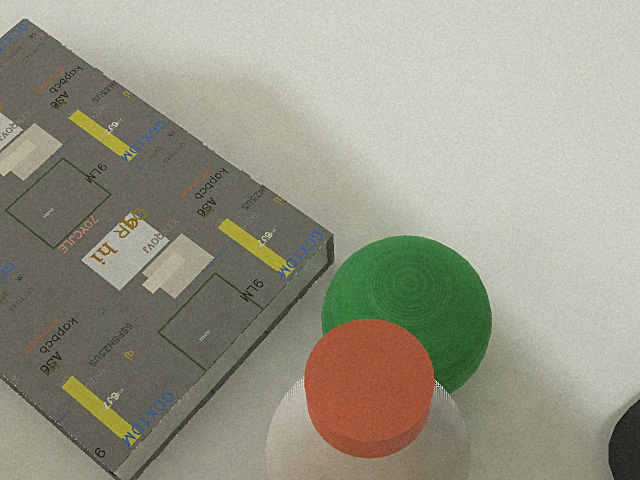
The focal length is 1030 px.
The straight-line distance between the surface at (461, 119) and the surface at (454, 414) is 0.236 m.
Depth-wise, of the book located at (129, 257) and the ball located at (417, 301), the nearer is the ball.
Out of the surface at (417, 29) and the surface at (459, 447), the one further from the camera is the surface at (417, 29).
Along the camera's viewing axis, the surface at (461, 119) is 0.490 m out.
